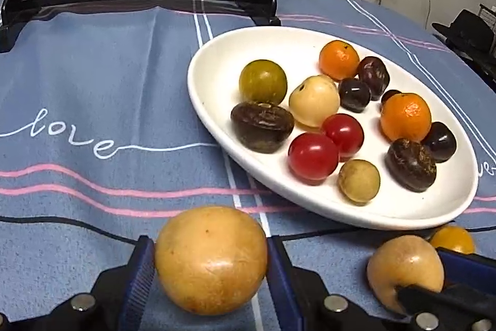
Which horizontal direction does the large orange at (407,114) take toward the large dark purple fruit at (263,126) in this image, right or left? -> left
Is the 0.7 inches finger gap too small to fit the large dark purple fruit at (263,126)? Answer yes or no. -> Yes.
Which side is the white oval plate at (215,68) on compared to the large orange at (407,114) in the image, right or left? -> left
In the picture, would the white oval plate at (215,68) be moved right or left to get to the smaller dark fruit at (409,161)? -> right
